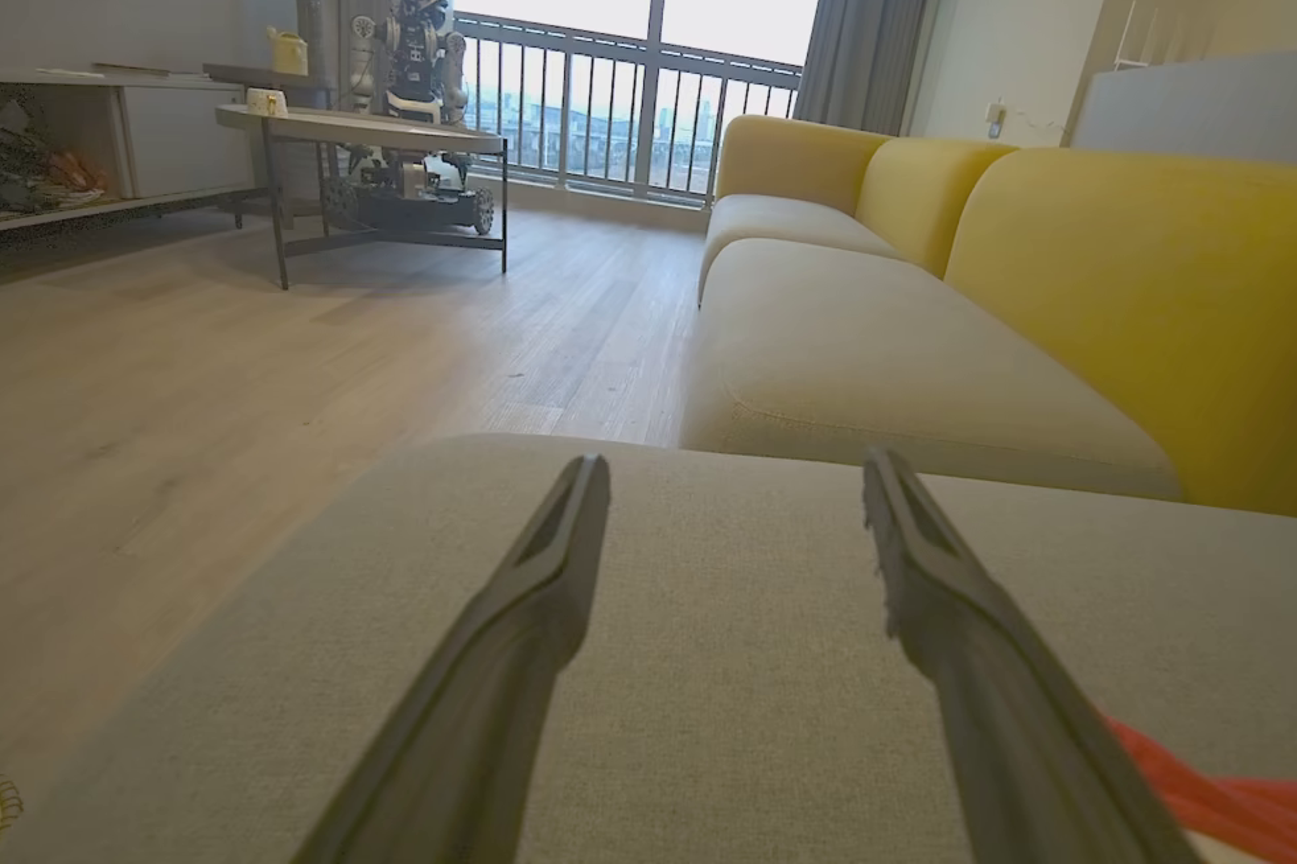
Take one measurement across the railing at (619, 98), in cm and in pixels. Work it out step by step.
Real size ≈ 82.6 cm
Edges: (605, 189), (629, 39)
Size in the image = √((629 - 605)² + (189 - 39)²) = 152 px
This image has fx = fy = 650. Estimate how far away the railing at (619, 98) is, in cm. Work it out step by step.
Depth = focal length · real size / size in the image = 650 · 82.6 / 152 = 353.2 cm
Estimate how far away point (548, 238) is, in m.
2.990
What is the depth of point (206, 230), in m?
2.272
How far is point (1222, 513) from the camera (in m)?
0.540
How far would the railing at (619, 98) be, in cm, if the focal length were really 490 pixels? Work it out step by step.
Depth = focal length · real size / size in the image = 490 · 82.6 / 152 = 266.3 cm
